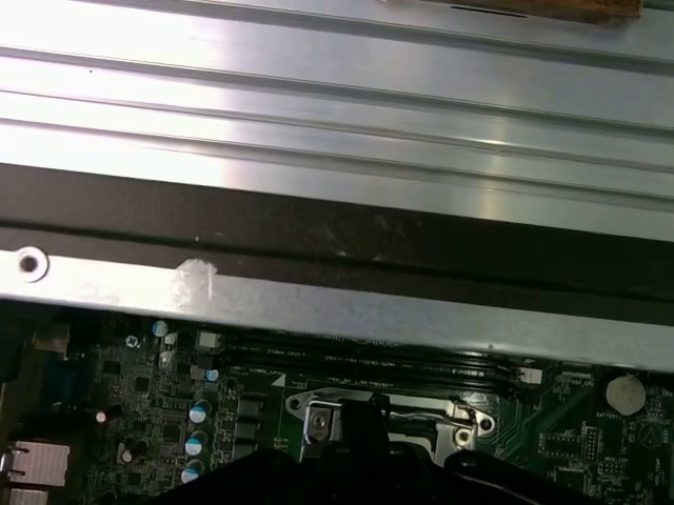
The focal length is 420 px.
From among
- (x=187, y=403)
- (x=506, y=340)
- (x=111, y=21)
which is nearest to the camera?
(x=506, y=340)

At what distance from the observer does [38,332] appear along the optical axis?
178 millimetres

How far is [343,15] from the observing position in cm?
23.1

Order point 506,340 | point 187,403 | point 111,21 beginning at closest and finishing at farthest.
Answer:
point 506,340 → point 187,403 → point 111,21

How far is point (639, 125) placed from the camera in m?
0.234

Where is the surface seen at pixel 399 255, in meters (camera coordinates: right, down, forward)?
(0.009, 0.000, 0.057)

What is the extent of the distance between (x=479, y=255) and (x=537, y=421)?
0.190m

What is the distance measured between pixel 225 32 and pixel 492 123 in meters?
0.157

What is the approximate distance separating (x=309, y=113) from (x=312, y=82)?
1.6 cm

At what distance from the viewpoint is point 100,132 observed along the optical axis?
232 mm

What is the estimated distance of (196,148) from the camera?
234 millimetres

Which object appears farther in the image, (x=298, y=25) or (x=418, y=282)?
(x=298, y=25)

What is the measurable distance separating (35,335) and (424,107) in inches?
8.72

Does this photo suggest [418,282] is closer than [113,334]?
Yes

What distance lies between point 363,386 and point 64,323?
13.9 centimetres

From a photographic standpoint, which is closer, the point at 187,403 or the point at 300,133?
the point at 187,403

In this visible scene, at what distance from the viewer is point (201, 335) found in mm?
187

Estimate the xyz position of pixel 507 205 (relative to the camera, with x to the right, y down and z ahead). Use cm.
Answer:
(9.8, -3.0, 23.8)

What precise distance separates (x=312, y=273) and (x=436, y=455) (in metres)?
0.175

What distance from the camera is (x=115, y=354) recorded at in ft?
0.669

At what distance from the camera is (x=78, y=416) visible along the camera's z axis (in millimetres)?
198

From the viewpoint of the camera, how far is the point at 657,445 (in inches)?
8.24

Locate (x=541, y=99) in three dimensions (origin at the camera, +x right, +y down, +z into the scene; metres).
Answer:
(0.117, -0.090, 0.234)
